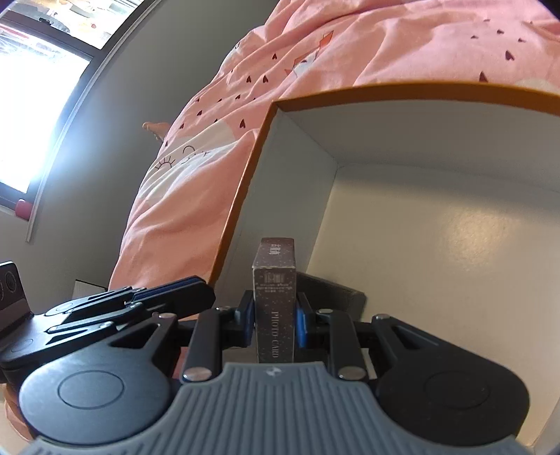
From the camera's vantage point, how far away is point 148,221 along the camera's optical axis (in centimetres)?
32.1

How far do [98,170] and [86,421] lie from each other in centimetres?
128.9

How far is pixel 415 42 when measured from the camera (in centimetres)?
21.6

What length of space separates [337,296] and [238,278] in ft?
0.263

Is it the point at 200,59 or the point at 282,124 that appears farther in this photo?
the point at 200,59

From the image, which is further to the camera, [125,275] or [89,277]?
[89,277]

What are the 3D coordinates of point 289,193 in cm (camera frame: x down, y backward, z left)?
(-3.8, -23.0, -1.3)

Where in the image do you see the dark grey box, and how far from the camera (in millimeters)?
[333,291], 204 millimeters

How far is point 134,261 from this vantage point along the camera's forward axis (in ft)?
0.999

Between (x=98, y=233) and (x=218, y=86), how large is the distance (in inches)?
37.92

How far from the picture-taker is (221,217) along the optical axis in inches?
12.86

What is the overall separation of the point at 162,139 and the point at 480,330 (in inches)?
25.41

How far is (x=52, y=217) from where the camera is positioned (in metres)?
0.878

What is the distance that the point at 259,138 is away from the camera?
0.194m

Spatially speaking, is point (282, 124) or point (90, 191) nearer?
point (282, 124)

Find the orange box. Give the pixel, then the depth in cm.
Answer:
[385, 89], 13.0 cm

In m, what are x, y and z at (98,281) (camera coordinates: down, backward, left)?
(0.215, -1.052, 0.849)

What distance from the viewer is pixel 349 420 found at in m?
0.041

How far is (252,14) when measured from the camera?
4.003 feet
